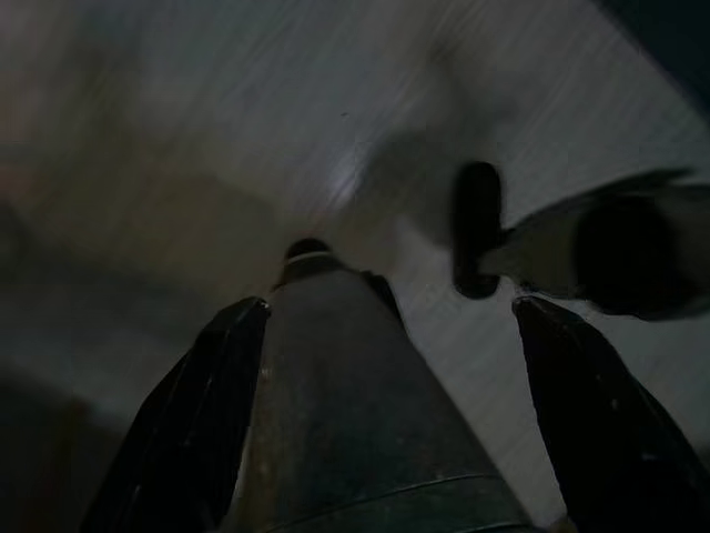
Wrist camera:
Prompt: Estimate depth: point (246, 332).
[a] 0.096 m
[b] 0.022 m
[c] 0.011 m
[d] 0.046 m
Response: a

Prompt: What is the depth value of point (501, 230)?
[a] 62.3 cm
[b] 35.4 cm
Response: a

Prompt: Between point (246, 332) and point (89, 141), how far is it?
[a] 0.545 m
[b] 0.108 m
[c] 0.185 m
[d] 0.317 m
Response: a

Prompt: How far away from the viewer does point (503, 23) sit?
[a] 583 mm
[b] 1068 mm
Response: a

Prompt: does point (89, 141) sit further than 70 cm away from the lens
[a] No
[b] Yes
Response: a

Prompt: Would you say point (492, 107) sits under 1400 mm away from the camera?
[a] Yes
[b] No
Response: a

